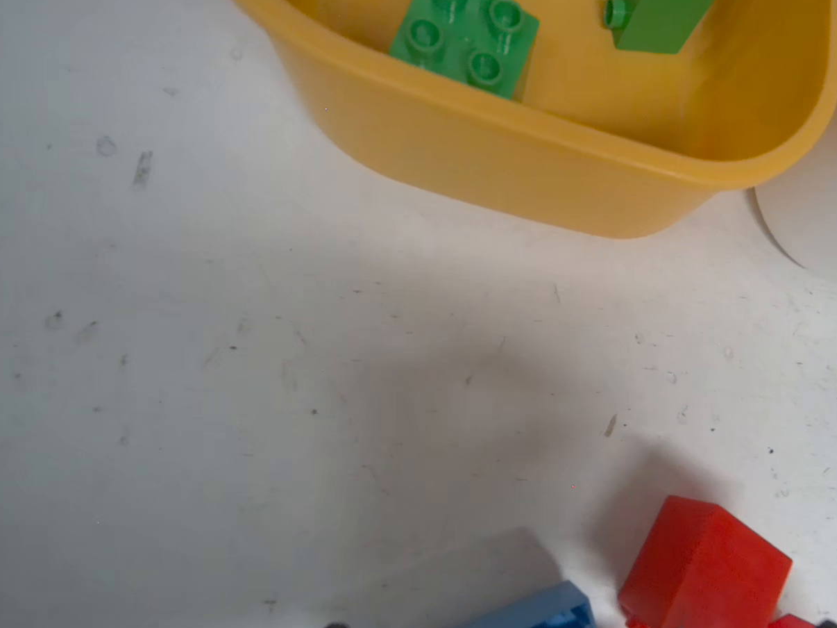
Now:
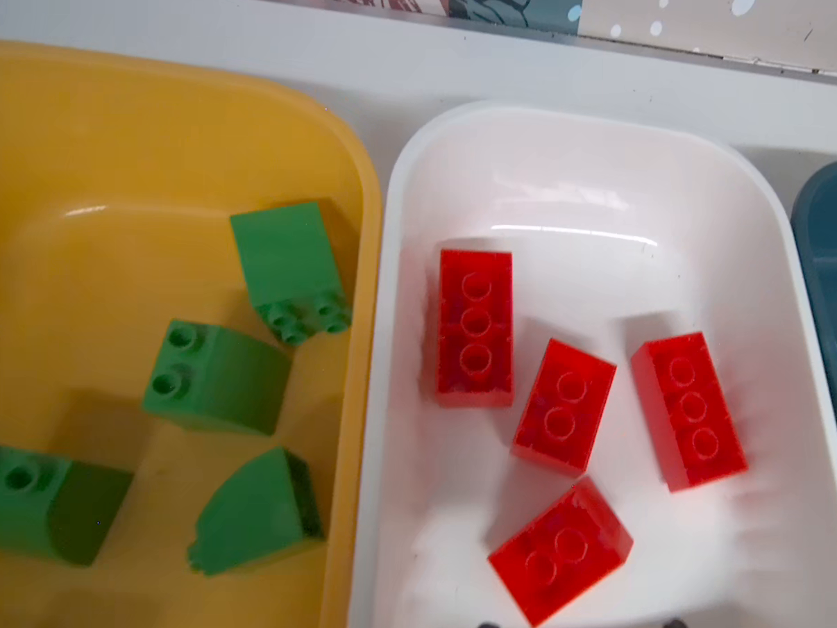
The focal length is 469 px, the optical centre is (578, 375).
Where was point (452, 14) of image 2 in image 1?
out of view
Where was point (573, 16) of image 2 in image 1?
out of view
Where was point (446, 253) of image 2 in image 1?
out of view
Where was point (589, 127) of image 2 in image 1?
out of view
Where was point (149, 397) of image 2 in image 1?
out of view
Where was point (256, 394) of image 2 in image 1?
out of view
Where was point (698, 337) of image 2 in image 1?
out of view
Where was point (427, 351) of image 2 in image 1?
out of view
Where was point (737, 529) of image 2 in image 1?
out of view
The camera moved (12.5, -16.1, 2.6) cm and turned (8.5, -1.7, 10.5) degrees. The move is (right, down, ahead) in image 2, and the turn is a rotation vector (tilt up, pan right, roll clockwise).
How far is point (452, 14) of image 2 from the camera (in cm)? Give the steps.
In image 1: out of view, so can't triangulate
Depth by eye ≈ 31.2 cm
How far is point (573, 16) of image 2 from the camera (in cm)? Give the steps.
In image 1: out of view, so can't triangulate
Depth by eye ≈ 32.3 cm
